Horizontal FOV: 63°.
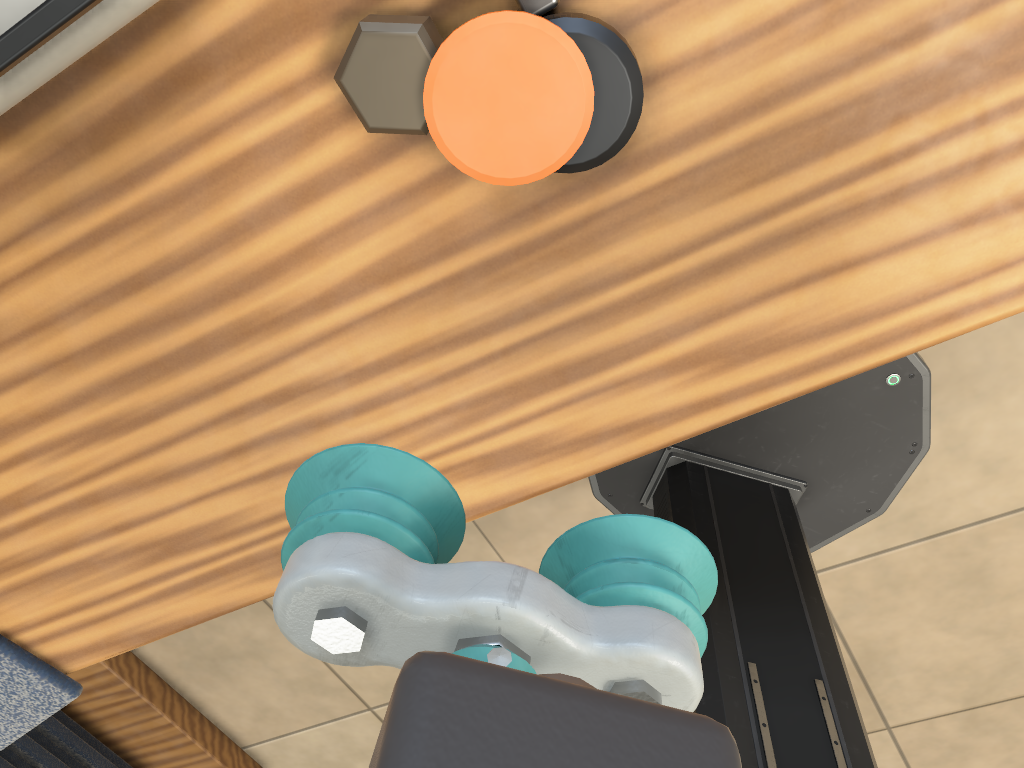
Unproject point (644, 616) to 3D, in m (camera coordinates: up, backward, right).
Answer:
(-0.037, -0.132, 0.021)

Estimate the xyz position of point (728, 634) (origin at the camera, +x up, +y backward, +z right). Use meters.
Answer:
(-0.321, -1.060, 0.277)

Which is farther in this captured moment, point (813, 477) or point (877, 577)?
point (877, 577)

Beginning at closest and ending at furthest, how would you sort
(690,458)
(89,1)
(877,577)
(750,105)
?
(89,1) → (750,105) → (690,458) → (877,577)

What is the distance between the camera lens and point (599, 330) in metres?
0.660

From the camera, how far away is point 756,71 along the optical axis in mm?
546

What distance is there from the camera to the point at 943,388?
5.098ft

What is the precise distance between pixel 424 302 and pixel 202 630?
175.6cm

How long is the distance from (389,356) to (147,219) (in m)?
0.214

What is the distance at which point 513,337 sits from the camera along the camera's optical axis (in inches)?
26.38

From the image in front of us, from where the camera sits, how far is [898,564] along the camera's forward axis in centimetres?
179.8

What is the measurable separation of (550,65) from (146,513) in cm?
58.1

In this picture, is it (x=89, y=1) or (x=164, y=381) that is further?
(x=164, y=381)

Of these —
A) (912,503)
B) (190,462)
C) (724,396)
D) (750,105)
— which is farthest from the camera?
(912,503)

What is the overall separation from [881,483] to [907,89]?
0.965m

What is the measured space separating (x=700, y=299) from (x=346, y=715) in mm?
1971

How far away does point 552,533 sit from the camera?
1.830 metres

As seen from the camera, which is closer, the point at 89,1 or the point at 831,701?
the point at 89,1

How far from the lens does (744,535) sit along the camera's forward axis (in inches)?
48.59

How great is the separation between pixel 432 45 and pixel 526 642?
472 millimetres

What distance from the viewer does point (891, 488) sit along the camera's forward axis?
137.3 cm

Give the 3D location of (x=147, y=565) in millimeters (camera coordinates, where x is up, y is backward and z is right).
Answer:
(-187, -851, -375)

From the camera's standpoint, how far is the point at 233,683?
221.3 centimetres
